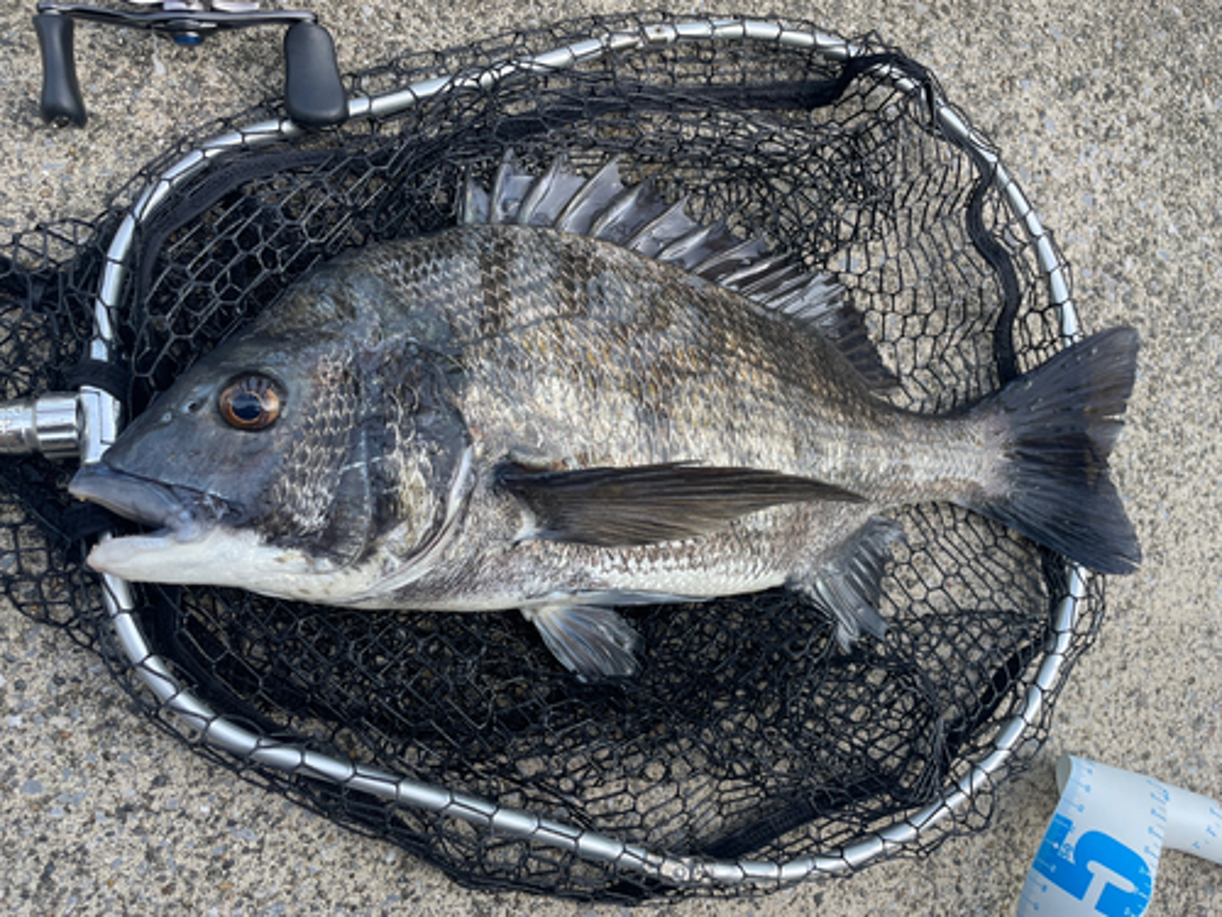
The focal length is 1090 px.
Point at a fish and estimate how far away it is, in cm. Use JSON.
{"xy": [590, 431], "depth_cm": 42.1}
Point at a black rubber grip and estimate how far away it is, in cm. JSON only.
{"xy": [59, 72], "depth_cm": 43.9}
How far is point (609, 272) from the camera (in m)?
0.444
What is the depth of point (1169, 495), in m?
0.653
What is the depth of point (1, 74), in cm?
45.1
